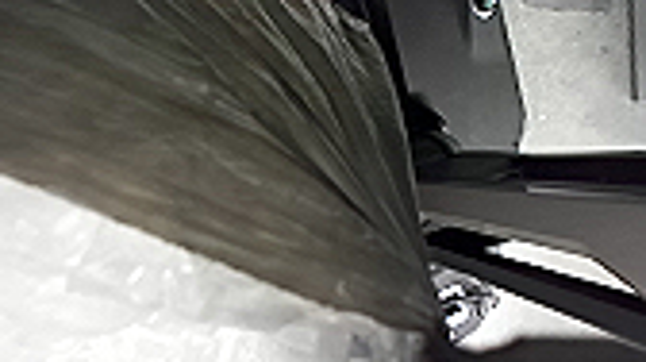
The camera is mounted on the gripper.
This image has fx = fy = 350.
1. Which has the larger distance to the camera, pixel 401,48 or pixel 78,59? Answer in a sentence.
It's pixel 401,48.
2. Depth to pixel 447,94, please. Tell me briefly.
Depth: 20.3 inches.
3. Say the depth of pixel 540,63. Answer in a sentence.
Pixel 540,63 sits about 48.0 inches away.
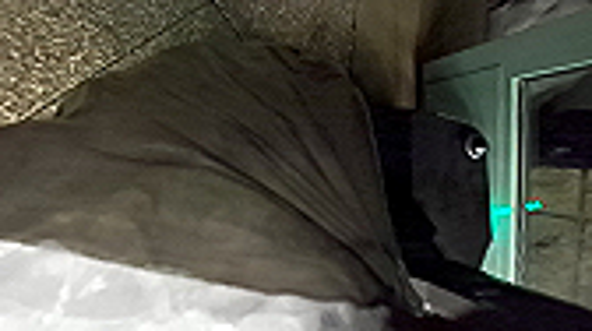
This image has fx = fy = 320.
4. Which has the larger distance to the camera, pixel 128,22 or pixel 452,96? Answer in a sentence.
It's pixel 452,96.
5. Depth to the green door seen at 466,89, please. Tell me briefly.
Depth: 31.5 inches.
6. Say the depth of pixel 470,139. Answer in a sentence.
Pixel 470,139 sits about 26.0 inches away.
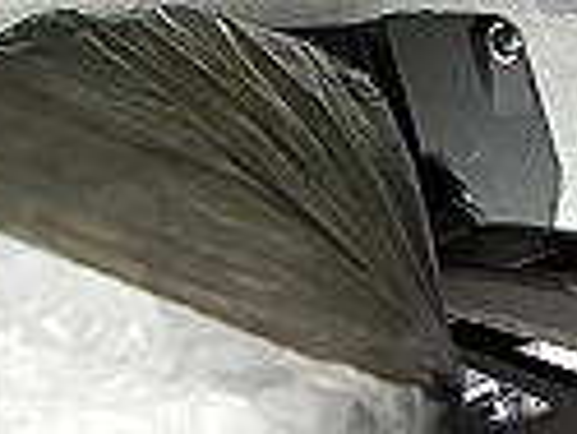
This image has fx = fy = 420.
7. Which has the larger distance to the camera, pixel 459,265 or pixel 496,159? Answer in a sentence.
It's pixel 496,159.
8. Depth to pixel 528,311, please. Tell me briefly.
Depth: 9.3 inches.
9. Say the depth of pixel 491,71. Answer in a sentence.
Pixel 491,71 sits about 21.1 inches away.
